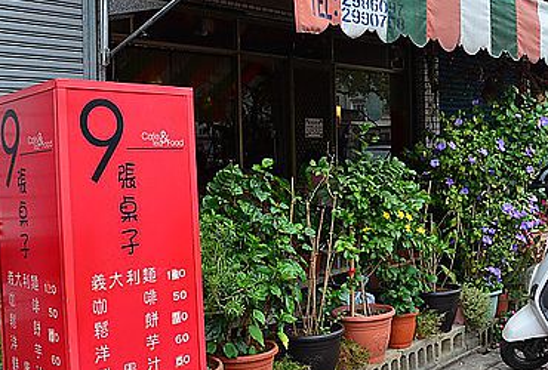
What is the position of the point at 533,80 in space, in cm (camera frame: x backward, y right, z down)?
(-1065, 401, -161)

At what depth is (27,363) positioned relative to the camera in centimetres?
303

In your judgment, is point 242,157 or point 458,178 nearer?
point 458,178

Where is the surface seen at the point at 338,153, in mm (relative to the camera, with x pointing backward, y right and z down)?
(-9823, 906, -448)

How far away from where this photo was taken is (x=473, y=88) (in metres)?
10.4

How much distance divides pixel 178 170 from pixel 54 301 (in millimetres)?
752

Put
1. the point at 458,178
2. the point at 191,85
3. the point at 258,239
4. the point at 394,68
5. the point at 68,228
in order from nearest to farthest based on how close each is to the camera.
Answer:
the point at 68,228, the point at 258,239, the point at 458,178, the point at 191,85, the point at 394,68

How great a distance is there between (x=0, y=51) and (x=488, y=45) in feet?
12.6

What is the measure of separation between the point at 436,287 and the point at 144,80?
385 centimetres

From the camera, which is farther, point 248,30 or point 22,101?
point 248,30

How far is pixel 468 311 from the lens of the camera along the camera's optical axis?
584 centimetres

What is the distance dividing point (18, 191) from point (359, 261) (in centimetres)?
269

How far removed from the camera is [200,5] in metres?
7.82

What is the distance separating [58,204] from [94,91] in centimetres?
48

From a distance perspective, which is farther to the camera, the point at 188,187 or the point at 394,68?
the point at 394,68

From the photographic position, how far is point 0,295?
3209 mm

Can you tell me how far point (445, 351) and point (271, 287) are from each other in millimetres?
2235

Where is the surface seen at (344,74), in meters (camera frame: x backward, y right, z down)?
(-9.75, 0.98, -1.54)

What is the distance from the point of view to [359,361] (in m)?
4.74

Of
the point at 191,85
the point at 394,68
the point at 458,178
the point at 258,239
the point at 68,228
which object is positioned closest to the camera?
the point at 68,228

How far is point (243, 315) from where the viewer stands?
4030 millimetres

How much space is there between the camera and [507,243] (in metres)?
6.11

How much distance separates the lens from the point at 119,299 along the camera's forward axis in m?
2.92
